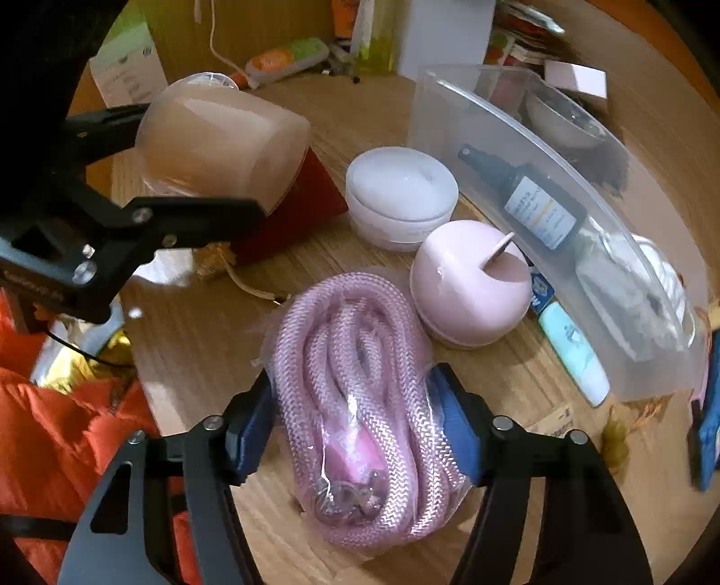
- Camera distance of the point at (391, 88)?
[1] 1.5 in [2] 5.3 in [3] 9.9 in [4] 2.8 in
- [3]
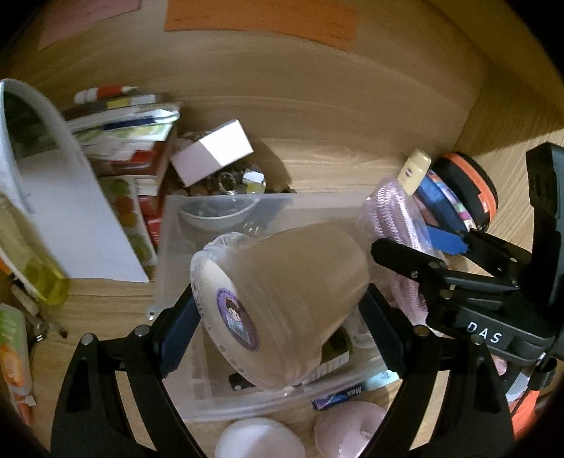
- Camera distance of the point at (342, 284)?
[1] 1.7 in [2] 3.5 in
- [2]
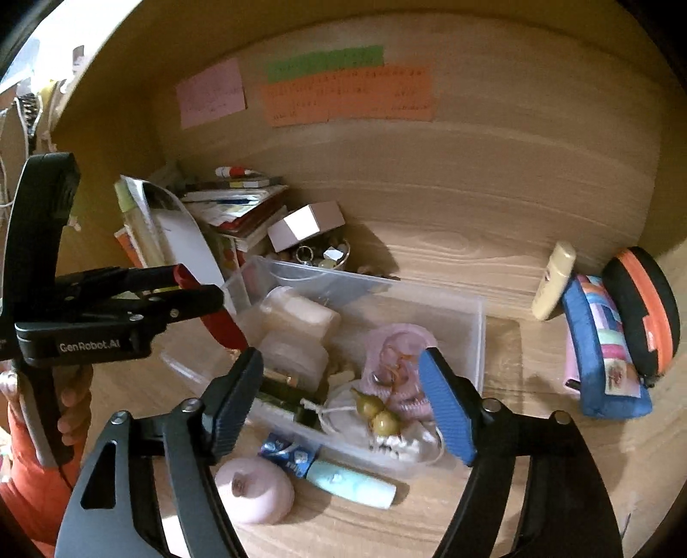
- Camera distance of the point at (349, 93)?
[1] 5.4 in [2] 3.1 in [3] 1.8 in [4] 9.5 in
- [4]
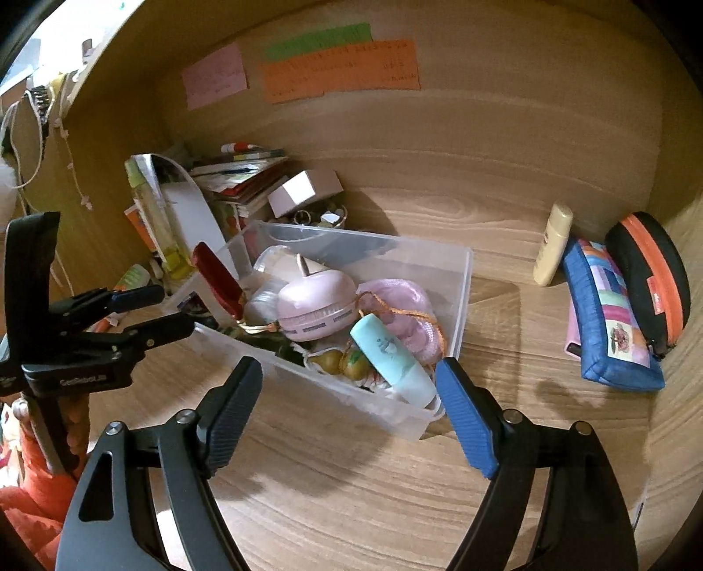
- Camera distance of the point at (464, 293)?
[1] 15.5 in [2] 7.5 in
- [2]
